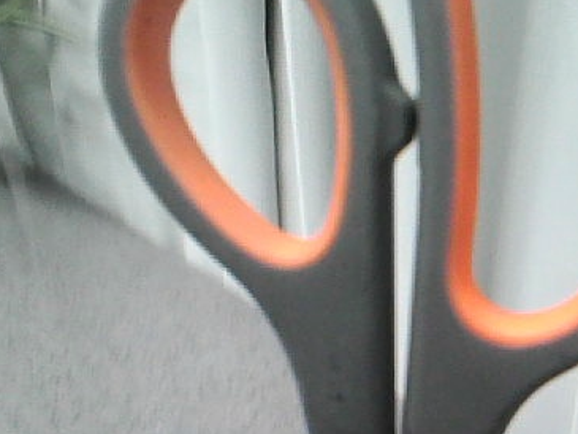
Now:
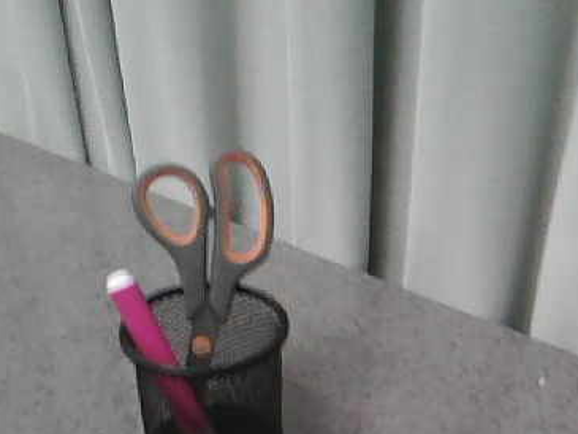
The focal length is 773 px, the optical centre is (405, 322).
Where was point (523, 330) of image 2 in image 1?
out of view
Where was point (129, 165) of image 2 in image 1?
hidden
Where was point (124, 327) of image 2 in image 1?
out of view
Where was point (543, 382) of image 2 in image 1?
out of view
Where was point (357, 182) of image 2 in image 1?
out of view
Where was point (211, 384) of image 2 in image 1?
out of view
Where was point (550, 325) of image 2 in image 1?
out of view
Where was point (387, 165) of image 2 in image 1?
out of view
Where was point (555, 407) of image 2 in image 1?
out of view
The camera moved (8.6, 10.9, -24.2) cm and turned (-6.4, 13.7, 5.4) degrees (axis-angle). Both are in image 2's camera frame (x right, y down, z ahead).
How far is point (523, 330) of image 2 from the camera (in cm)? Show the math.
Same point in image 1: out of view, so can't triangulate
Depth: about 63.7 cm
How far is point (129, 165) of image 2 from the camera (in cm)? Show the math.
Same point in image 1: hidden, so can't triangulate
Depth: about 79.4 cm
